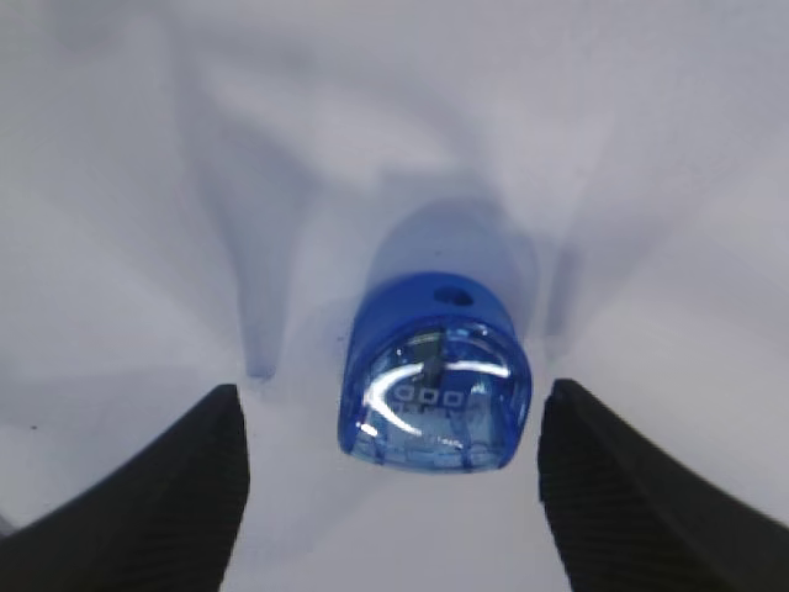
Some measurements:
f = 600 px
Any idea how wide the blue pencil sharpener seen at x=437, y=385 is? No need to be exact. Best guess: 4 centimeters.
